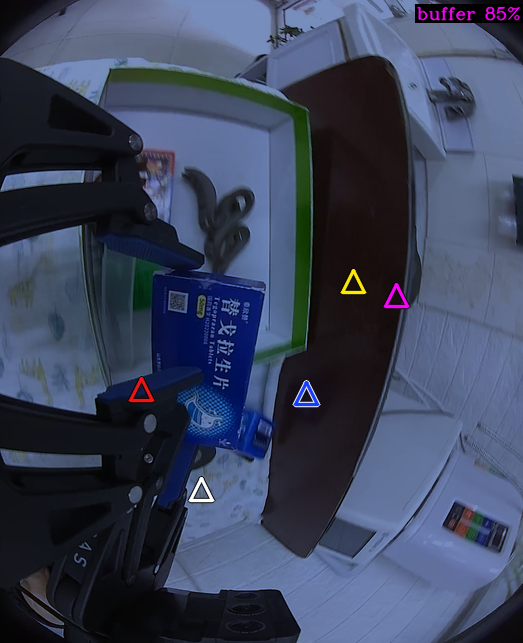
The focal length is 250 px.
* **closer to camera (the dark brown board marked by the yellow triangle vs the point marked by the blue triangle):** dark brown board marked by the yellow triangle
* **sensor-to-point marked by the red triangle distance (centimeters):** 8
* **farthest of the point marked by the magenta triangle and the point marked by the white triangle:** point marked by the white triangle
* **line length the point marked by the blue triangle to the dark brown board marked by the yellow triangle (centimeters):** 15
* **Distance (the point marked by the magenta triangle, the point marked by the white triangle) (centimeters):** 40
